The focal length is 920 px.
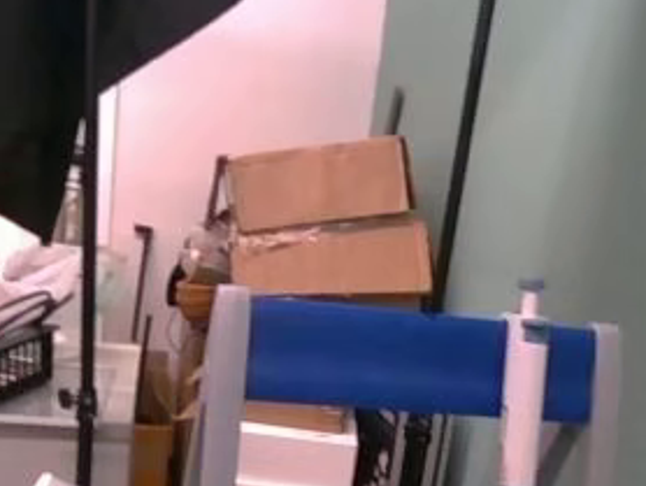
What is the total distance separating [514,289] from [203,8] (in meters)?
0.72

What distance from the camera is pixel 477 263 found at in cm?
178.9

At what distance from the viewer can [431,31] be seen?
229.3 cm

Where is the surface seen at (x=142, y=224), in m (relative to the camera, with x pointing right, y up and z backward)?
(-0.534, 0.051, -2.757)

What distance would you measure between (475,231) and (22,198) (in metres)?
0.93

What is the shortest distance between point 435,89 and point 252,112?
2.401 feet

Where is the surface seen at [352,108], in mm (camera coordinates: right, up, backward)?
(87, 393, -2800)

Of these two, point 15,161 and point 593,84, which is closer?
point 15,161

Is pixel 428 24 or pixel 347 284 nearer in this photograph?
pixel 347 284

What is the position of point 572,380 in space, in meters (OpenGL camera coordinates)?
(0.182, -0.100, -0.658)

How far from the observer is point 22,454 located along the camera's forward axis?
1.26m

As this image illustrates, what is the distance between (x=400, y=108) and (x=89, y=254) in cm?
139.4

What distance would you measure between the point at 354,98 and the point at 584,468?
7.286ft

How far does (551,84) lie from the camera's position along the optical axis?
1556mm

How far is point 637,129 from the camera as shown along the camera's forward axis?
1269mm

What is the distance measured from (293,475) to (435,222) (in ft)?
2.20

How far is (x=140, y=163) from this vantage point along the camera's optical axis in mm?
2733

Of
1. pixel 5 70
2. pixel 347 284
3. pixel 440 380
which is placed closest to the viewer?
pixel 440 380

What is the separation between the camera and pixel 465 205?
188.5cm

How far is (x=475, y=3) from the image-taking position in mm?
2017

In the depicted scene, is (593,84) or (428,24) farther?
(428,24)

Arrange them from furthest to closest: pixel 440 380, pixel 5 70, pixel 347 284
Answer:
1. pixel 347 284
2. pixel 5 70
3. pixel 440 380

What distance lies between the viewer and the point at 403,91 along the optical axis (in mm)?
2463
